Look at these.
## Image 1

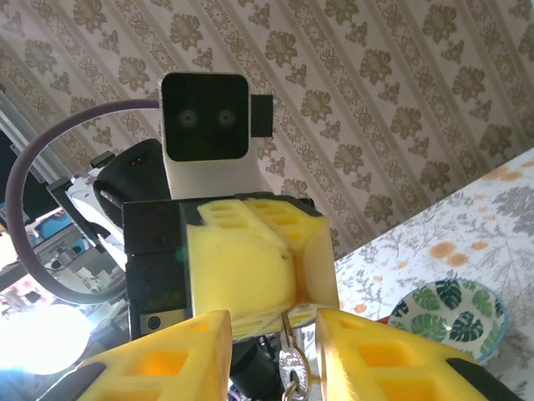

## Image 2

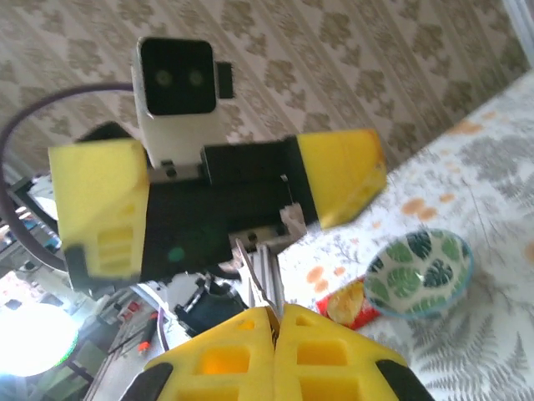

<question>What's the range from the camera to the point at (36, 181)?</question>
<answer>405 millimeters</answer>
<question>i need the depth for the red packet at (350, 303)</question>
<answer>439 millimeters</answer>
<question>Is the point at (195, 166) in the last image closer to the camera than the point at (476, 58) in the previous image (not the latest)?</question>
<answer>yes</answer>
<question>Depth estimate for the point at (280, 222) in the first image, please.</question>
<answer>119 millimeters</answer>
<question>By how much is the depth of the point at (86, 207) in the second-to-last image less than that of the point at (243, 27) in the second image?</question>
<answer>257 millimeters</answer>
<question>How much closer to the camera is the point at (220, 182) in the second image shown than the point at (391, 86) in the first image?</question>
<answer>484 millimeters</answer>
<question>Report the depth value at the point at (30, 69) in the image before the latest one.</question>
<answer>680 millimeters</answer>
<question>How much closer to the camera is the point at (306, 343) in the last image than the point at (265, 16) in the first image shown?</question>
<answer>566 millimeters</answer>
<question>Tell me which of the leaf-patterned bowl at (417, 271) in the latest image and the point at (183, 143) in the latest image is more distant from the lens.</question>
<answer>the leaf-patterned bowl at (417, 271) in the latest image</answer>
